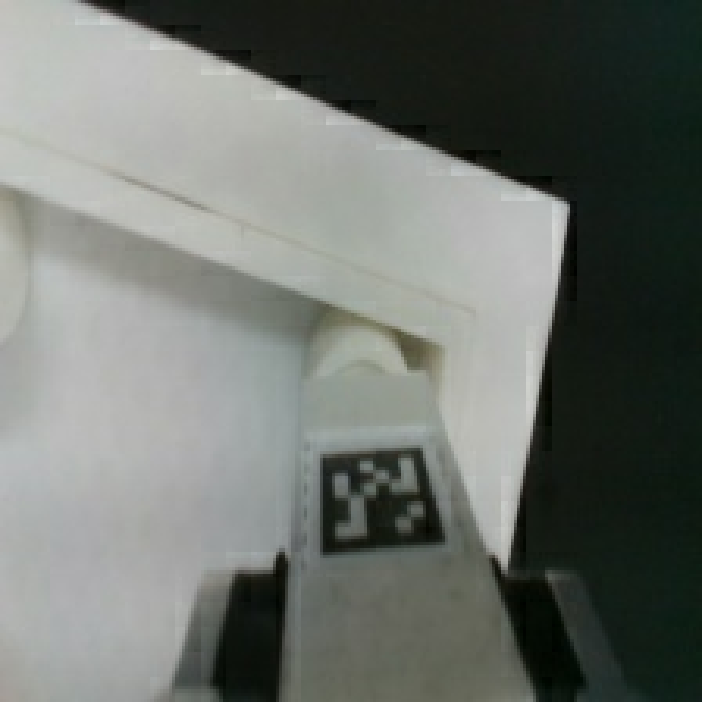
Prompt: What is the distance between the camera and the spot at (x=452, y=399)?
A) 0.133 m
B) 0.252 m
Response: A

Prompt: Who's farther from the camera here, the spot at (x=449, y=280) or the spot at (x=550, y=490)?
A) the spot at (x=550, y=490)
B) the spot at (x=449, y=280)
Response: A

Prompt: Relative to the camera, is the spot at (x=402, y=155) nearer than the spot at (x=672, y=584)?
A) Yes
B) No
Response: A

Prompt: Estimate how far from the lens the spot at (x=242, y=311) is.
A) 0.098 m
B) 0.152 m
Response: B

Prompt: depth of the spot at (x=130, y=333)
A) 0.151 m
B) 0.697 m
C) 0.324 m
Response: A

